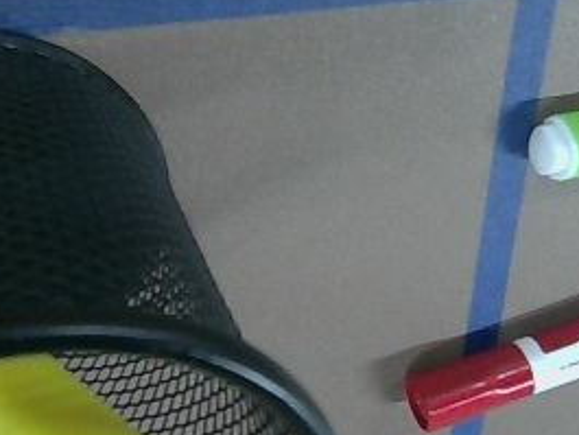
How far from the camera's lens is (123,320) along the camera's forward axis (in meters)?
0.126

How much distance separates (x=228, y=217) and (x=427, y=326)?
6.9cm

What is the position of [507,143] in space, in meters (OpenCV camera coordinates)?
(0.052, -0.018, 0.244)

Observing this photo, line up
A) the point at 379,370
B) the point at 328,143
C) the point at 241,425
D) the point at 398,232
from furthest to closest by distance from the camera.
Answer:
the point at 379,370 → the point at 398,232 → the point at 328,143 → the point at 241,425

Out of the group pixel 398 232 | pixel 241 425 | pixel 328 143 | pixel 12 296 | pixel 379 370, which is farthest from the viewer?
pixel 379 370

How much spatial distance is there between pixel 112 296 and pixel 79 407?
0.072ft

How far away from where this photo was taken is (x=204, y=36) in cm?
20.3

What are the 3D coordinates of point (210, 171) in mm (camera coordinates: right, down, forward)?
(-17, -10, 220)

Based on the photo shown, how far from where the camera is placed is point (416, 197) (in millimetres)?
243

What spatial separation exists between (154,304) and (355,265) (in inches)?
4.48

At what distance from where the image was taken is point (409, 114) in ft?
0.754

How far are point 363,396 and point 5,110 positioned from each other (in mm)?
142

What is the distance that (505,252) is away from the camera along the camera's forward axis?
263mm

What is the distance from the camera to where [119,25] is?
195 mm

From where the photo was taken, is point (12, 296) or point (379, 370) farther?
point (379, 370)

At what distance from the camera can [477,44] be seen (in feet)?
0.741

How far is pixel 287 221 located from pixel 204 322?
10.0cm

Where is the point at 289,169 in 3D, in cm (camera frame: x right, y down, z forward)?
(0.0, -1.1, 22.7)

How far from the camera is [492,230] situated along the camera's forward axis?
257 millimetres

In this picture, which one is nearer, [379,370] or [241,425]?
[241,425]

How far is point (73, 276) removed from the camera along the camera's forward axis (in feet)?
0.445
